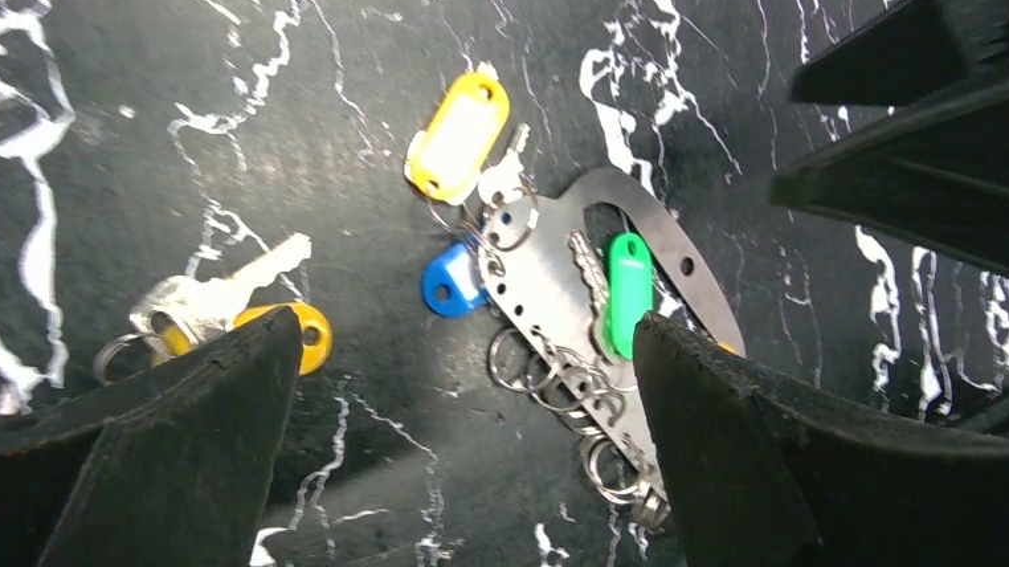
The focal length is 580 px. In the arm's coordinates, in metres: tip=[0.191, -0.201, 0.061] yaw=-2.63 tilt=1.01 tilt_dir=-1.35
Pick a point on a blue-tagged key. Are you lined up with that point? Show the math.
Blue-tagged key: at (454, 294)
Going straight down, the gripper lands at: (409, 316)
Error right in the picture: about 0.015 m
Error up in the picture: about 0.008 m
Picture right, in the arm's axes = (cos(yaw), sin(yaw)) = (cos(-2.63), sin(-2.63)) = (-0.872, -0.490)
Picture up, in the arm's axes = (-sin(yaw), cos(yaw)) = (0.490, -0.872)
Move = error right * picture right + error up * picture up = 0.015 * (-0.872, -0.490) + 0.008 * (0.490, -0.872) = (-0.009, -0.014) m
Goal = tip + move = (0.191, -0.201) + (-0.009, -0.014) = (0.182, -0.215) m
Distance to move = sqrt((-0.009)^2 + (-0.014)^2) = 0.017 m
Lined up (within 0.02 m)? 0.017 < 0.02, so yes
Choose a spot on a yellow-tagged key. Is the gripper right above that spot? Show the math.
Yellow-tagged key: at (448, 153)
Going straight down, the gripper lands at: (409, 316)
Error right in the picture: about 0.010 m
Error up in the picture: about 0.055 m
Picture right, in the arm's axes = (cos(yaw), sin(yaw)) = (cos(-2.63), sin(-2.63)) = (-0.872, -0.490)
Picture up, in the arm's axes = (-sin(yaw), cos(yaw)) = (0.490, -0.872)
Move = error right * picture right + error up * picture up = 0.010 * (-0.872, -0.490) + 0.055 * (0.490, -0.872) = (0.018, -0.053) m
Goal = tip + move = (0.191, -0.201) + (0.018, -0.053) = (0.209, -0.254) m
Distance to move = sqrt(0.018^2 + (-0.053)^2) = 0.056 m
Lined up (within 0.02 m)? 0.056 >= 0.02, so no
